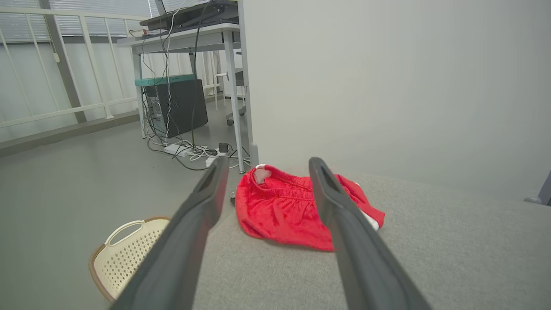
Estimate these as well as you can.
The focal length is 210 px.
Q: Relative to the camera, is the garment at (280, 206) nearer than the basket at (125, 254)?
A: Yes.
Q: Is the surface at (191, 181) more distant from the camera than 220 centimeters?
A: No.
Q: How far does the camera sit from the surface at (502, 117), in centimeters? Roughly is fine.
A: 54 centimeters.
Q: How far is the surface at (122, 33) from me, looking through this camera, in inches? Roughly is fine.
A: 93 inches.
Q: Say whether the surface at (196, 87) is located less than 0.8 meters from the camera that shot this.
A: No.
